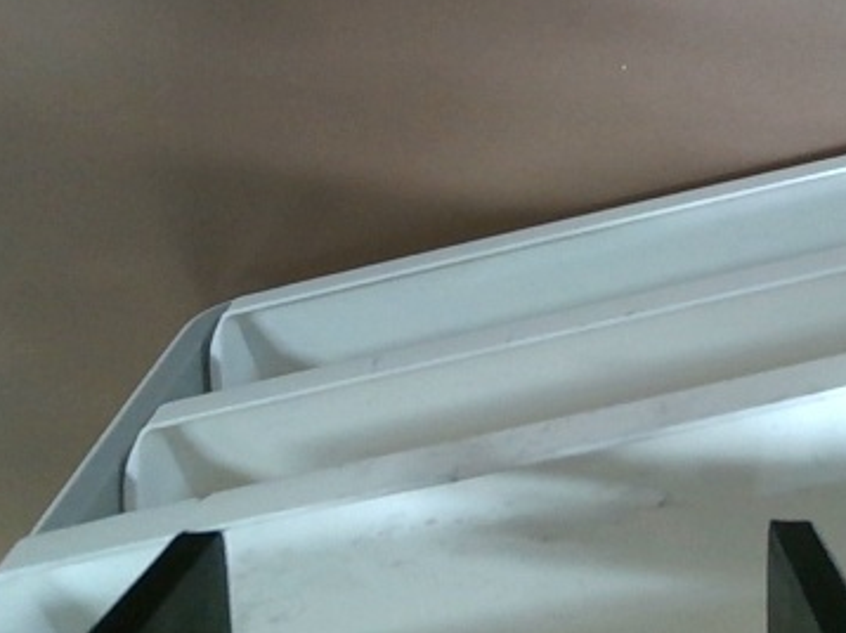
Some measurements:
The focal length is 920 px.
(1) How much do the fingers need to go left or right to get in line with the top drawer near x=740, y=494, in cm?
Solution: right 4.6
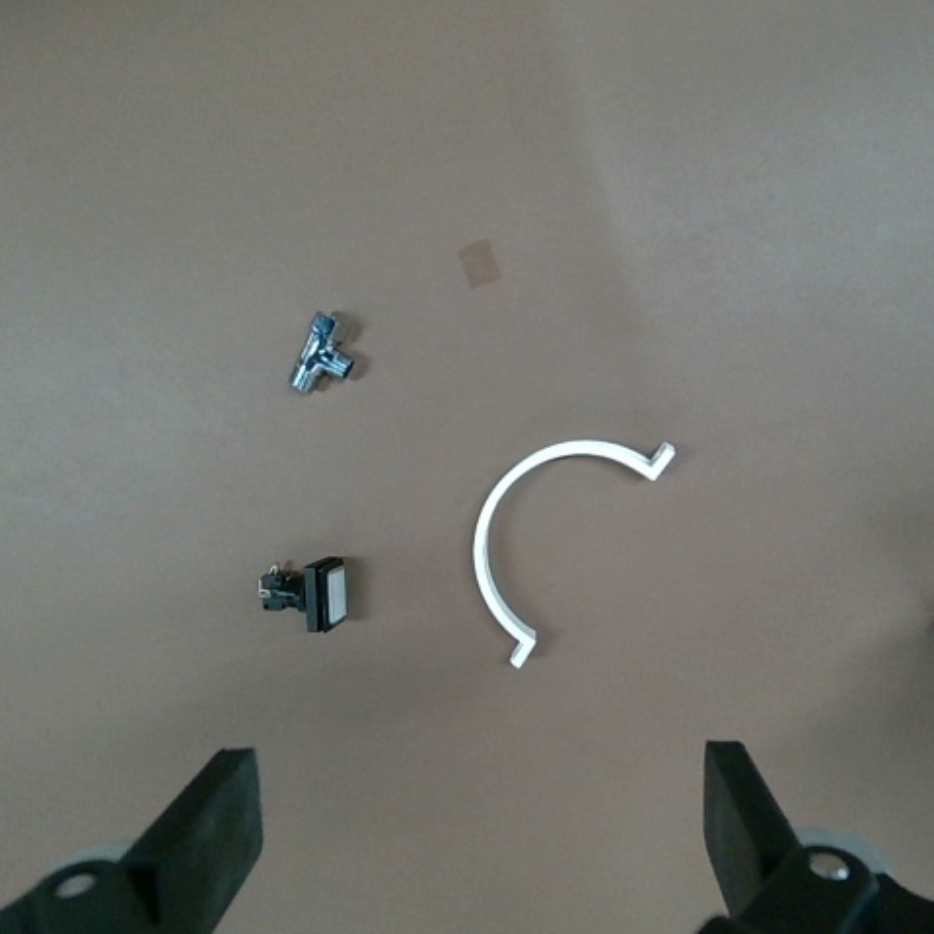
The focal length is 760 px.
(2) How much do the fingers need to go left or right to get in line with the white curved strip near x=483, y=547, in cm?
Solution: left 2.7
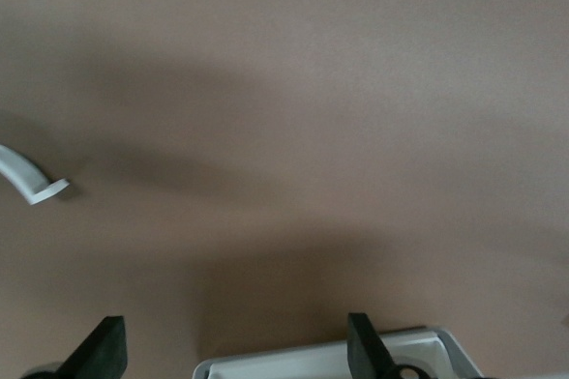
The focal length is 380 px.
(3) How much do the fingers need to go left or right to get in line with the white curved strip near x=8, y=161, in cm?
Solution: left 21.5
